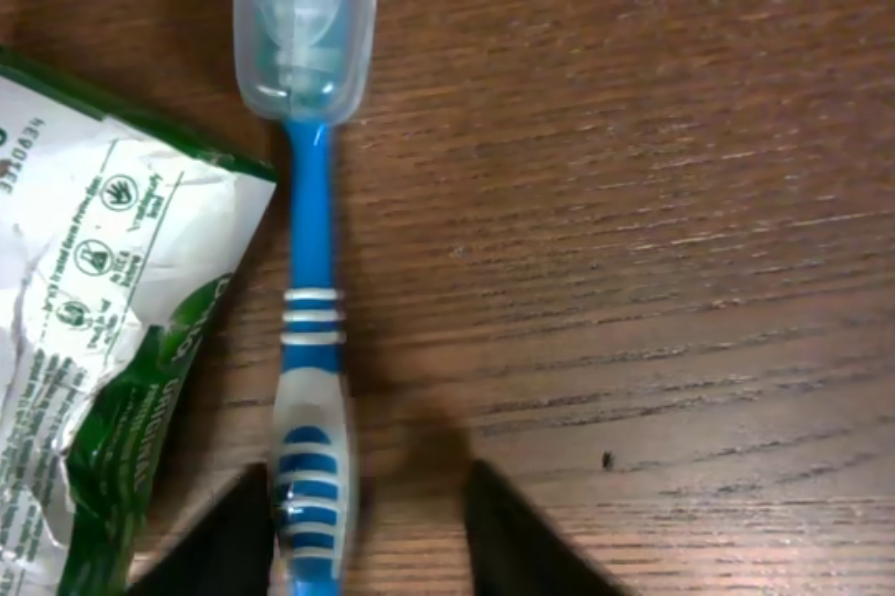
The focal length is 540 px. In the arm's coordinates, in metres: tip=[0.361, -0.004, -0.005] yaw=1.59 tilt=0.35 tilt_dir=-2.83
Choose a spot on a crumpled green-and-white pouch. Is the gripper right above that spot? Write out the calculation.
Crumpled green-and-white pouch: at (27, 315)
Where the gripper would land: (369, 489)
Gap right in the picture ~ -0.040 m
Gap up in the picture ~ 0.034 m
Picture right, in the arm's axes = (cos(yaw), sin(yaw)) = (cos(1.59), sin(1.59)) = (-0.019, 1.000)
Picture up, in the arm's axes = (-sin(yaw), cos(yaw)) = (-1.000, -0.019)
Move = gap right * picture right + gap up * picture up = -0.040 * (-0.019, 1.000) + 0.034 * (-1.000, -0.019) = (-0.033, -0.041) m
New position = tip + move = (0.361, -0.004) + (-0.033, -0.041) = (0.328, -0.045) m
Distance to move = sqrt((-0.033)**2 + (-0.041)**2) = 0.053 m
Lined up (within 0.02 m)? 0.053 >= 0.02, so no
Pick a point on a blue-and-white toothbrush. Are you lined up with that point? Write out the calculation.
Blue-and-white toothbrush: at (310, 315)
Where the gripper would land: (369, 489)
Gap right in the picture ~ -0.009 m
Gap up in the picture ~ 0.031 m
Picture right, in the arm's axes = (cos(yaw), sin(yaw)) = (cos(1.59), sin(1.59)) = (-0.019, 1.000)
Picture up, in the arm's axes = (-sin(yaw), cos(yaw)) = (-1.000, -0.019)
Move = gap right * picture right + gap up * picture up = -0.009 * (-0.019, 1.000) + 0.031 * (-1.000, -0.019) = (-0.031, -0.010) m
New position = tip + move = (0.361, -0.004) + (-0.031, -0.010) = (0.330, -0.014) m
Distance to move = sqrt((-0.031)**2 + (-0.010)**2) = 0.033 m
Lined up (within 0.02 m)? 0.033 >= 0.02, so no
